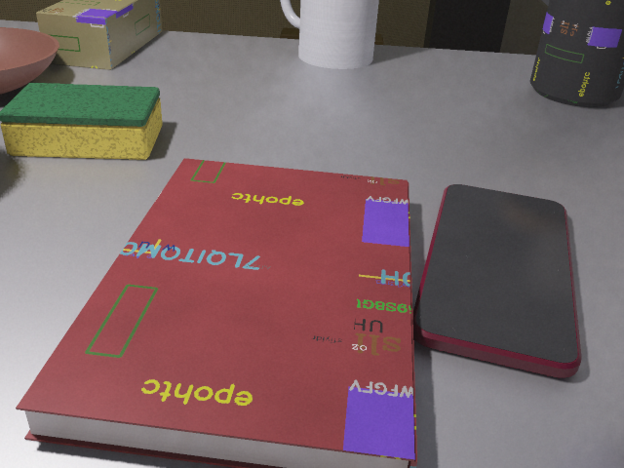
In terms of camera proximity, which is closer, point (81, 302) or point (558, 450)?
point (558, 450)

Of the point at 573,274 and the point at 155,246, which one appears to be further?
the point at 573,274

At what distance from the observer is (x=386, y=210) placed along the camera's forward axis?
0.342m

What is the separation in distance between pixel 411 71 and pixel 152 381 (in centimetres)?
45.9

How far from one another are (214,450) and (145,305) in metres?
0.074

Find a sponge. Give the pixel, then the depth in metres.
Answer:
[82, 121], 0.398 metres

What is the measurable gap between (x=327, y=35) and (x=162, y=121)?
198mm

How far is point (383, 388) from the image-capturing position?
0.757 feet

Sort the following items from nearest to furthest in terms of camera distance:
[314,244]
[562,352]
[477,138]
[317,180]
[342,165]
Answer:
[562,352] → [314,244] → [317,180] → [342,165] → [477,138]

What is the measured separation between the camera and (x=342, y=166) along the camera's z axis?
423 mm

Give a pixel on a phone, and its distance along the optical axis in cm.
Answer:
(500, 283), 30.4 cm

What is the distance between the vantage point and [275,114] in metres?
0.495

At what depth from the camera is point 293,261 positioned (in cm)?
29.6

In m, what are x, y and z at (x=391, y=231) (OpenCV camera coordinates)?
(0.041, -0.001, 0.324)

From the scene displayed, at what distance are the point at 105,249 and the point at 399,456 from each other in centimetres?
19.4

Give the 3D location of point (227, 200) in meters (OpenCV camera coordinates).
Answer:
(-0.046, -0.018, 0.342)

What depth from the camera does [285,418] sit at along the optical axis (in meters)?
0.216

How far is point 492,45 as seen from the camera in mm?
2905

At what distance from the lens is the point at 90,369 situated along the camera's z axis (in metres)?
0.231
